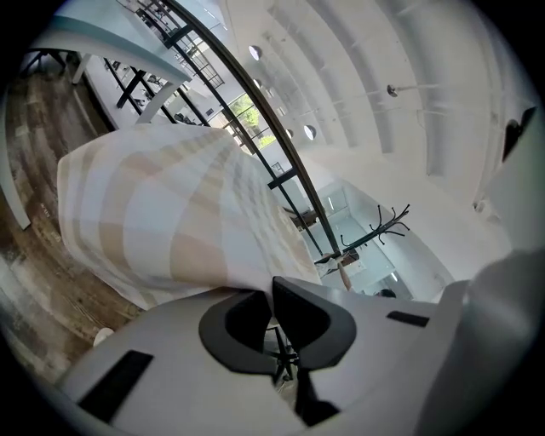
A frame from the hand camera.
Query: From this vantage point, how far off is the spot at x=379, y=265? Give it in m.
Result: 2.60
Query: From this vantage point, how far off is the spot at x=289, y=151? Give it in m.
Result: 0.72
